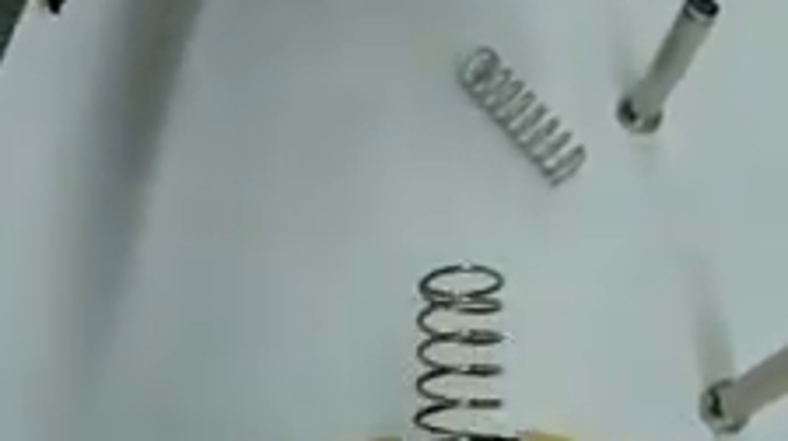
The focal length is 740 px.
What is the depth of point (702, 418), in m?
0.19
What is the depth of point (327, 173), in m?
0.23
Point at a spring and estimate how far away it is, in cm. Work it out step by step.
Location: (537, 134)
Endpoints: (467, 56), (573, 173)
Apparent size = √((573 - 467)² + (173 - 56)²) = 158 px
Actual size ≈ 5.5 cm
Depth = focal length · actual size / apparent size = 740 · 5.5 / 158 = 25.8 cm
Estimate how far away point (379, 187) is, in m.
0.23
